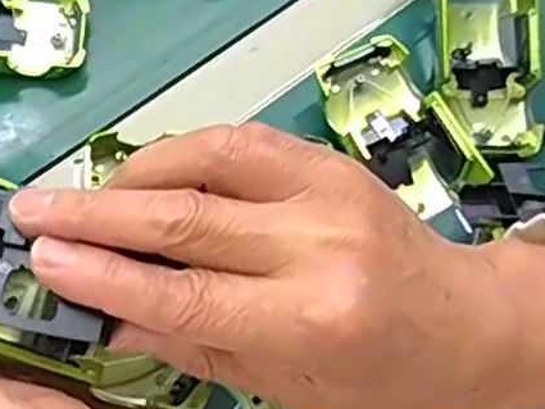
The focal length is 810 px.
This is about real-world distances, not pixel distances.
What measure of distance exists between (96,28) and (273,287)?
0.29 m

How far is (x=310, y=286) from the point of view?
22.4cm

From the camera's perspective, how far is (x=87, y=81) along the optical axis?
45.5 centimetres

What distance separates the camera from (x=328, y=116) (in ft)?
1.41

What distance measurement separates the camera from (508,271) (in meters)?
0.28

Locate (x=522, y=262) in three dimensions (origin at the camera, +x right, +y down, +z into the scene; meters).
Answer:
(0.083, 0.019, 0.285)

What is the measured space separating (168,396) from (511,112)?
27.0 cm

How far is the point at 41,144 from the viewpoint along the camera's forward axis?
432 mm

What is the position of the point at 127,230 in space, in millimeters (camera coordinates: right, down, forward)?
(-42, 7, 229)

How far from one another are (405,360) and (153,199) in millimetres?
85

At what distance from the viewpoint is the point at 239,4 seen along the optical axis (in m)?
0.48

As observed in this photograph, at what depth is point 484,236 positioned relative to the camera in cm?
41.6

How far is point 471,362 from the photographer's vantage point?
0.26 metres

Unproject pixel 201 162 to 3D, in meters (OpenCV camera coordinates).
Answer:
(-0.021, -0.012, 0.234)

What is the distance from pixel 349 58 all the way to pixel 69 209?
231mm

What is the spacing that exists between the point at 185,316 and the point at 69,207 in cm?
4.6

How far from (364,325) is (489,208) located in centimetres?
20.9

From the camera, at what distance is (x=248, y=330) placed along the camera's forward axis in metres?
0.23
